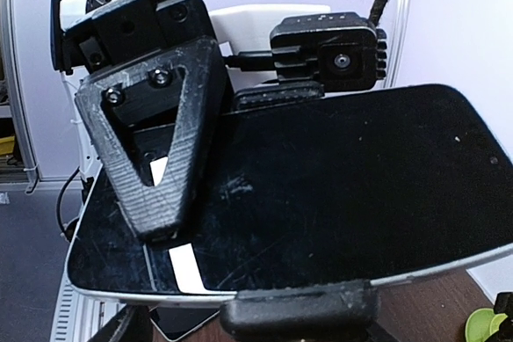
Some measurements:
1. In this picture, the phone near [176, 323] is left of the gripper or right?
Left.
2. How far does the hand have to reach forward to get level with the phone near [176, 323]? Use centimetres.
About 20.9cm.
3. In the robot's wrist image, does the tool tip move up or down to aim at the phone near [176, 323]?
Down.
